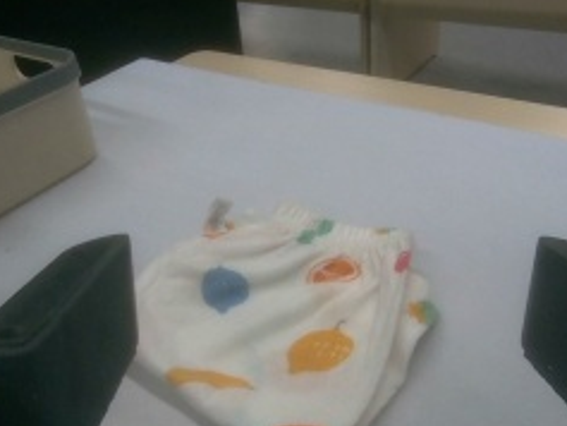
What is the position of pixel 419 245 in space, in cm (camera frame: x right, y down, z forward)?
(8.6, 2.1, 33.0)

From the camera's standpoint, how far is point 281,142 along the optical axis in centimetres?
45.4

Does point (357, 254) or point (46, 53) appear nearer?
point (357, 254)

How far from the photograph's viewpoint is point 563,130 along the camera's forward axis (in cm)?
45.9

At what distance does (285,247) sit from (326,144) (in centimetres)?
15.6

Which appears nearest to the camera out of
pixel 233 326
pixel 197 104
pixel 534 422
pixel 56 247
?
pixel 534 422

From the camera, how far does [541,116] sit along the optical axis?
0.49 meters

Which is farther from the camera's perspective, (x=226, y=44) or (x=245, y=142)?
(x=226, y=44)

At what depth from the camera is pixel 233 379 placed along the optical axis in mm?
249

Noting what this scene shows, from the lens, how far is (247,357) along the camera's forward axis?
0.859 ft

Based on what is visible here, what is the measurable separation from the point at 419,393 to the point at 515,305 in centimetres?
8.0

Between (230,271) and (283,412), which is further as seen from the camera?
(230,271)

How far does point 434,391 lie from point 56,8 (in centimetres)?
114.7

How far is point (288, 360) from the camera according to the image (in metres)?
0.26

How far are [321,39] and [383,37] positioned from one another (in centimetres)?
76.3

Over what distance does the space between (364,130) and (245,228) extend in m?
0.18

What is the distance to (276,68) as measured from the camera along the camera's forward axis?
65.0cm

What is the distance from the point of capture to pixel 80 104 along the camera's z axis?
435 mm

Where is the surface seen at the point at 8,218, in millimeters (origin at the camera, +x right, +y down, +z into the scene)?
(-214, 5, 402)

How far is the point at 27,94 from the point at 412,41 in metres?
1.89

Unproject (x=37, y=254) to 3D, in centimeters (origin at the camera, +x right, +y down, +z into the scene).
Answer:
(-17.2, 2.9, 36.1)

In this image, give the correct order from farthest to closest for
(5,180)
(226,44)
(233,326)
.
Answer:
(226,44) → (5,180) → (233,326)

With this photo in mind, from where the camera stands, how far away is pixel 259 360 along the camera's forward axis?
0.26 meters
